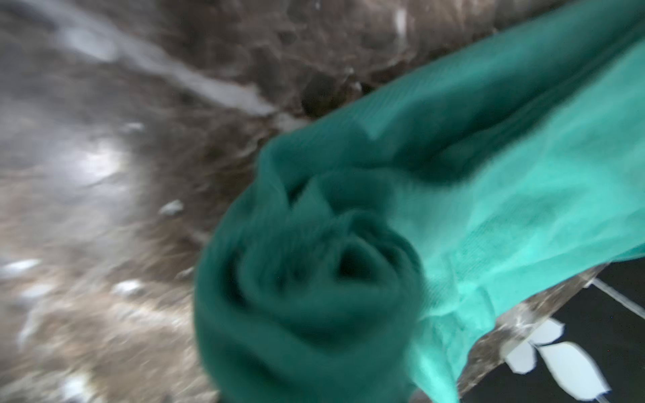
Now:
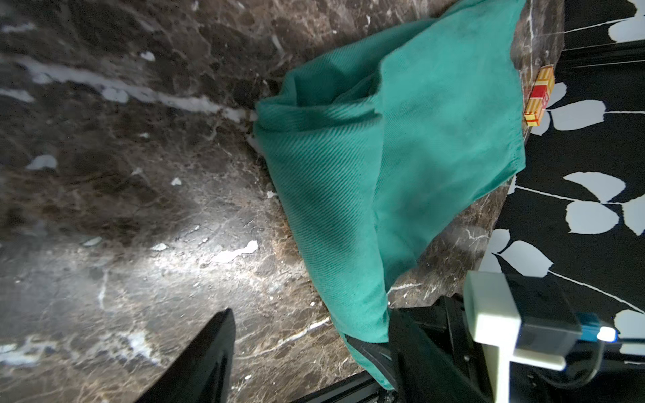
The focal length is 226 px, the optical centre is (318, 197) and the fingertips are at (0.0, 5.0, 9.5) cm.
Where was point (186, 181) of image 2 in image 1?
[191, 207]
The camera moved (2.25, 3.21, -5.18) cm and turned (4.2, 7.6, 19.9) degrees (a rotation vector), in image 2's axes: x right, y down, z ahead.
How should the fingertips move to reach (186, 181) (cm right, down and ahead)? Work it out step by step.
Match in image 1: (191, 207)
Lens distortion: small
Corrected for the turn = (191, 207) rotated by (-4.2, -7.6, -19.9) degrees = (162, 278)
Disparity in y = 278 − 181 = 97 px
Pixels from centre = 278 − 197 = 81 px
Depth = (focal length × move down − pixels from centre × move ahead) / disparity = (226 × 3.21 − 81 × (-5.18)) / 97 = (725.46 − (-419.58)) / 97 = 1145.04 / 97 = 11.8 cm
Right of the camera = (x − centre x) × depth / focal length = (186 − 318) × 11.8 / 226 = -6.9 cm
Down from the camera = (y − centre y) × depth / focal length = (181 − 197) × 11.8 / 226 = -0.8 cm
Offset = (right, down, depth) − fingertips = (-6.9, -0.8, 11.8) − (0.0, 5.0, 9.5) = (-6.9, -5.8, 2.3) cm
If I closed now, would that point be between the fingertips? no
